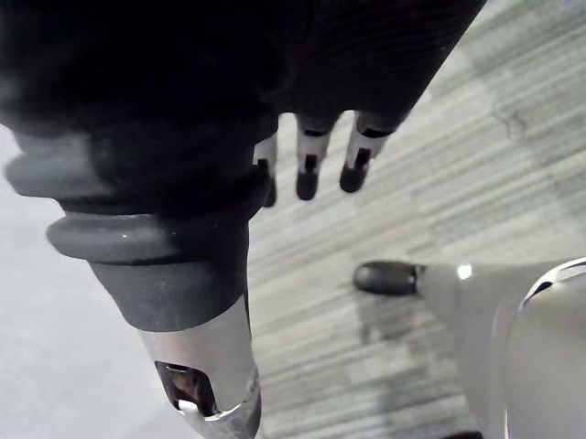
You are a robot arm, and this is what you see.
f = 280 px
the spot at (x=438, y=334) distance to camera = 52.3 cm
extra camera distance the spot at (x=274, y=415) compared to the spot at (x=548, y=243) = 14.3 cm
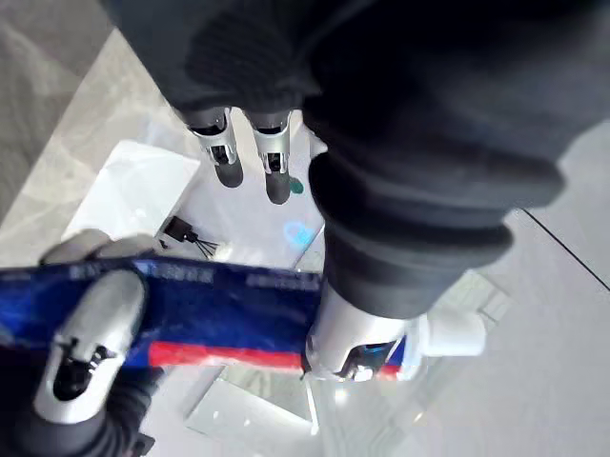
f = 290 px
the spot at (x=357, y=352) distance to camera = 9.4 cm
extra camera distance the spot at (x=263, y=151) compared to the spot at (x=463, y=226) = 11.3 cm
